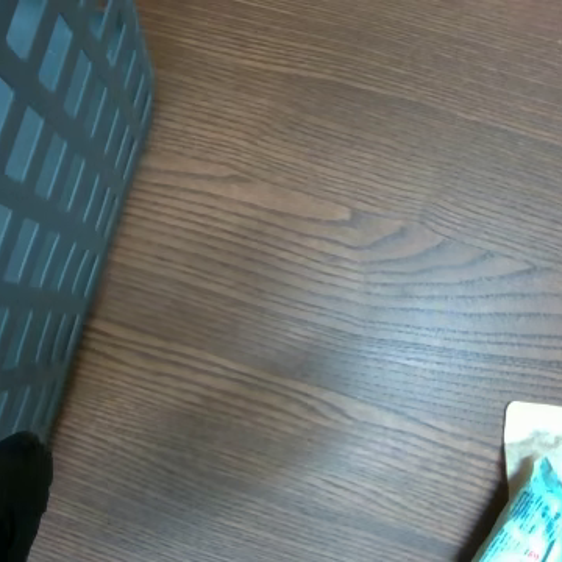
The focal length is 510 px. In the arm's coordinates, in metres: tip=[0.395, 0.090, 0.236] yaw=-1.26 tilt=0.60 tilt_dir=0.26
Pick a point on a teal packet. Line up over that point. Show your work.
Teal packet: pixel (542, 533)
Where the gripper would land: (292, 387)
Error right in the picture ≈ 0.148 m
Error up in the picture ≈ -0.081 m
Picture right, in the arm's axes = (cos(yaw), sin(yaw)) = (cos(-1.26), sin(-1.26)) = (0.306, -0.952)
Picture up, in the arm's axes = (-sin(yaw), cos(yaw)) = (0.952, 0.306)
Move = error right × picture right + error up × picture up = 0.148 × (0.306, -0.952) + (-0.081) × (0.952, 0.306) = (-0.032, -0.166) m
New position = tip + move = (0.395, 0.090) + (-0.032, -0.166) = (0.363, -0.076) m
Distance to move = √((-0.032)² + (-0.166)²) = 0.169 m
Already lined up (within 0.02 m)? 0.169 ≥ 0.02, so no
